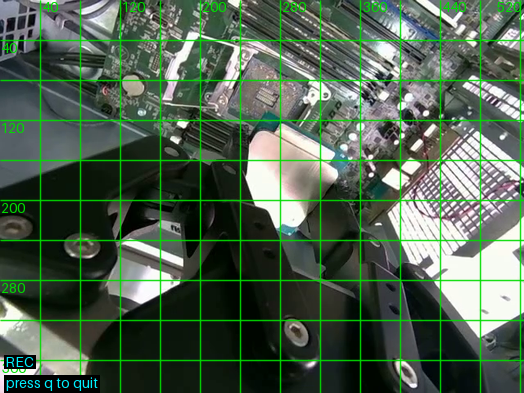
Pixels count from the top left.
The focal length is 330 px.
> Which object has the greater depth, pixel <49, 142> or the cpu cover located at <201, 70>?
The cpu cover located at <201, 70>
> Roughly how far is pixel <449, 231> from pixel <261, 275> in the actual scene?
24.0 cm
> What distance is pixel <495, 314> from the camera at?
52.7 cm
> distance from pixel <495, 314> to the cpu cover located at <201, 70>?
58.6 cm
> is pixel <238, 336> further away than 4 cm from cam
Yes
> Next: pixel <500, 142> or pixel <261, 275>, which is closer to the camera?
Pixel <261, 275>
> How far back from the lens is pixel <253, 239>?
7.9 cm
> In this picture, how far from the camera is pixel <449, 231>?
25.7 cm
